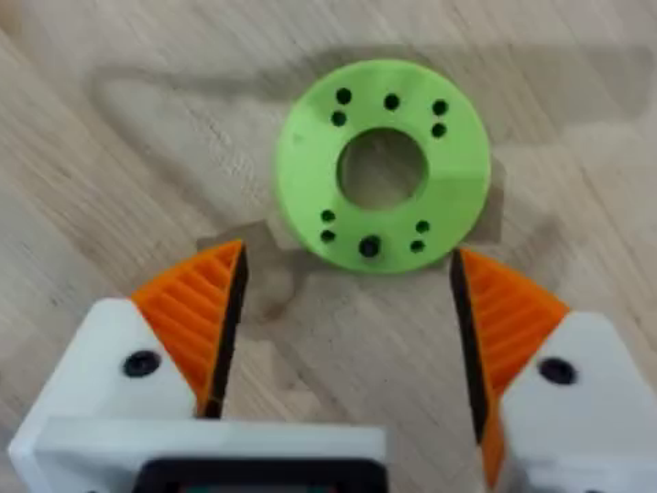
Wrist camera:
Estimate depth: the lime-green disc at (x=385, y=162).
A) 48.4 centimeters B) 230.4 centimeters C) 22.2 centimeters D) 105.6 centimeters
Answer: C) 22.2 centimeters
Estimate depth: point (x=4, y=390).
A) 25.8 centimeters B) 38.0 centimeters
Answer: A) 25.8 centimeters
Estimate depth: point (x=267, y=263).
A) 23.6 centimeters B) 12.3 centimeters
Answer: A) 23.6 centimeters
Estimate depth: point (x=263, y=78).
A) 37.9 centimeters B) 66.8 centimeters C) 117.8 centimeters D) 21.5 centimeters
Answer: D) 21.5 centimeters
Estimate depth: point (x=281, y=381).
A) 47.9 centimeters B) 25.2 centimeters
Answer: B) 25.2 centimeters
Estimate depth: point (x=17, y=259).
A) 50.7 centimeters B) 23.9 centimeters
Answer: B) 23.9 centimeters
